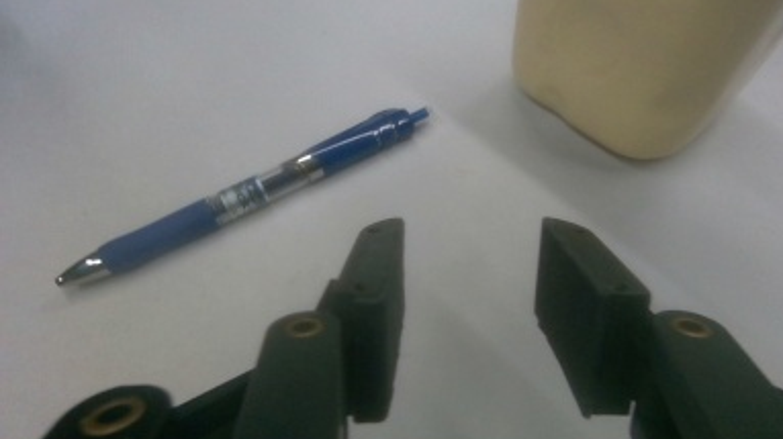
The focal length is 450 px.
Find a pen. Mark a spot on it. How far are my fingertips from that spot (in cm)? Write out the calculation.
Where the fingertips would meet: pixel (468, 250), depth ~ 11.2 cm
Pen: pixel (377, 133), depth ~ 18.4 cm
Ahead = object depth - fingertip depth = 18.4 - 11.2 = 7.2 cm
Right of the fingertips ~ -3.2 cm
Down from the fingertips ~ -4.4 cm
Distance = sqrt(ahead**2 + right**2 + down**2) = sqrt(7.2**2 + (-3.2)**2 + (-4.4)**2) = 9.0 cm
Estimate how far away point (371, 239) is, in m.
0.093
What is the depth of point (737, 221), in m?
0.170
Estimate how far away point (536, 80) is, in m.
0.188
